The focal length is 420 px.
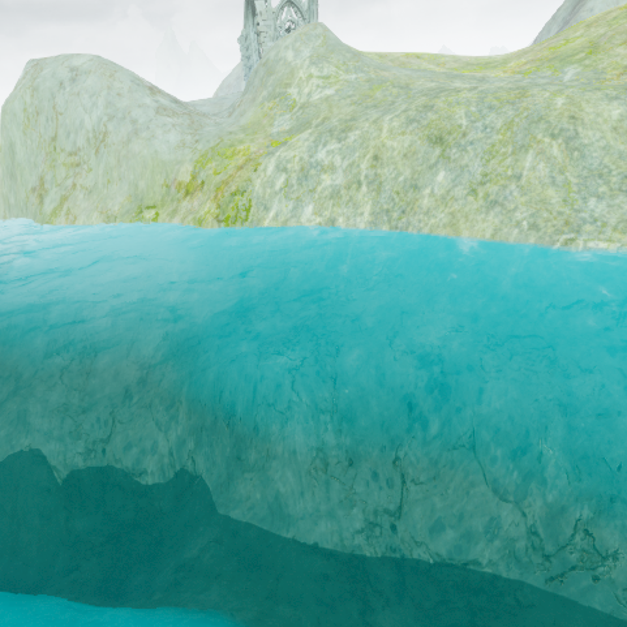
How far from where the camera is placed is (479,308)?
12.0 metres

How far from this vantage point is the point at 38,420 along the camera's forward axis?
1497 centimetres

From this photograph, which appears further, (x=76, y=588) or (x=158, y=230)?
(x=158, y=230)

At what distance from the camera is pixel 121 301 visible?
17798 millimetres

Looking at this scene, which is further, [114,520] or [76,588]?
[114,520]

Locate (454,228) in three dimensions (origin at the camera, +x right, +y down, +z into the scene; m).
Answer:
(4.36, -2.64, 13.67)

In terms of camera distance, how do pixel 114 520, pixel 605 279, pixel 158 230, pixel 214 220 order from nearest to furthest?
pixel 605 279 < pixel 114 520 < pixel 214 220 < pixel 158 230

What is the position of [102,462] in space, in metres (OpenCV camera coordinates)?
(-8.06, 5.66, 15.03)

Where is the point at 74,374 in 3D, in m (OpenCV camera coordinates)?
(-10.04, 2.58, 16.61)

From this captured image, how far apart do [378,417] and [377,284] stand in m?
4.48

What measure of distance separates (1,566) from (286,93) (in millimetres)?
23505

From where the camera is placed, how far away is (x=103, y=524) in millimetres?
14081

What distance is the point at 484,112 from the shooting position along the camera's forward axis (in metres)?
14.7

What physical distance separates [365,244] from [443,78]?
11212 millimetres

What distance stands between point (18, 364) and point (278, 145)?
14903mm

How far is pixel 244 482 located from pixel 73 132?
72.0 ft

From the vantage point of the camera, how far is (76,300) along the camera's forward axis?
18133mm

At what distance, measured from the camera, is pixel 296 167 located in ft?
56.4

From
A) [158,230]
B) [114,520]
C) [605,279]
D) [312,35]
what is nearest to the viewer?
[605,279]

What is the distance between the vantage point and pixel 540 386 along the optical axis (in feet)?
33.9

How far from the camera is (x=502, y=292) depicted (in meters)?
12.0

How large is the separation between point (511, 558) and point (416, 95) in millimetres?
16129
